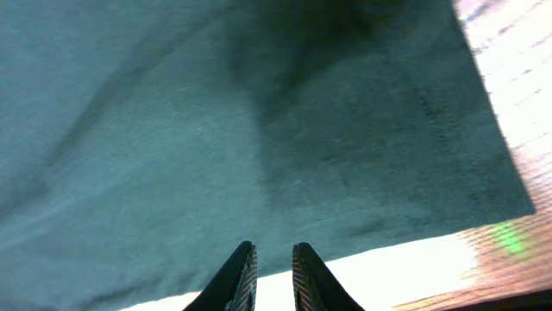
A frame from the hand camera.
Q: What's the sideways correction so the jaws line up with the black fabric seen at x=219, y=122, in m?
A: Roughly 0.026 meters left for the black fabric seen at x=219, y=122.
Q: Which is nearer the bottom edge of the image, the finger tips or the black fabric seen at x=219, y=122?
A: The finger tips are nearer the bottom of the image than the black fabric seen at x=219, y=122.
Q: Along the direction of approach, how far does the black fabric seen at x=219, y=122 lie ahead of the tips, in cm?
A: 5.5 centimeters ahead.
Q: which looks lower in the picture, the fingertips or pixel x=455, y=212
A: The fingertips are lower in the picture.
